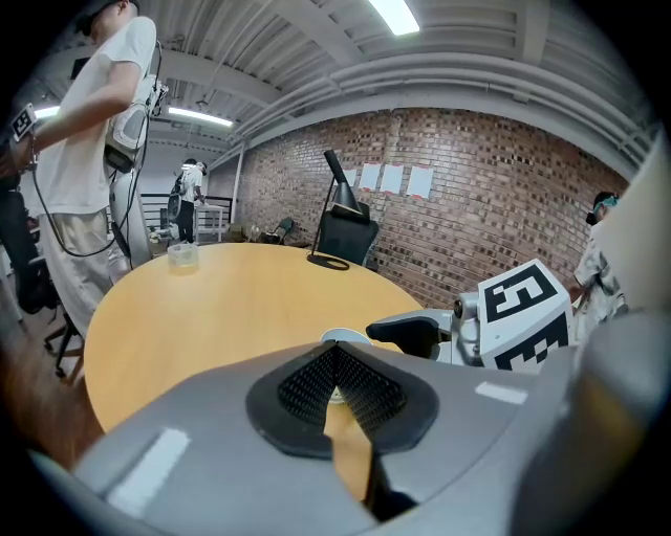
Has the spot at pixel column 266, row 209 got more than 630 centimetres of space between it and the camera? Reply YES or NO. NO.
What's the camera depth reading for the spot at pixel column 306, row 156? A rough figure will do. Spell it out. Two hundred twenty-two centimetres.
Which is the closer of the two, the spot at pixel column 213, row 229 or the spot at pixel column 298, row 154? The spot at pixel column 298, row 154.
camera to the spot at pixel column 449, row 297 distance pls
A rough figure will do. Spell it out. One hundred thirty-one centimetres.
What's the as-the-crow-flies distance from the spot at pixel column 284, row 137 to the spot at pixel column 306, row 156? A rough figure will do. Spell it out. Ninety-eight centimetres.
